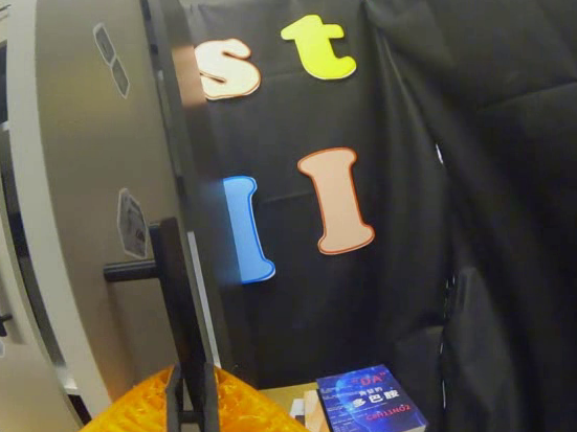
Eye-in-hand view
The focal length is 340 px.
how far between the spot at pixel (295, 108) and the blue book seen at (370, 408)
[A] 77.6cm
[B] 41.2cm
[B]
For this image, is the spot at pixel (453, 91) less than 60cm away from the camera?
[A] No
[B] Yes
[B]
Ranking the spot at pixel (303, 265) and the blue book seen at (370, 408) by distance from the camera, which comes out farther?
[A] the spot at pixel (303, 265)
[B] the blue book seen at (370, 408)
[A]
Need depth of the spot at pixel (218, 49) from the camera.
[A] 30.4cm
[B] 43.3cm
[B]
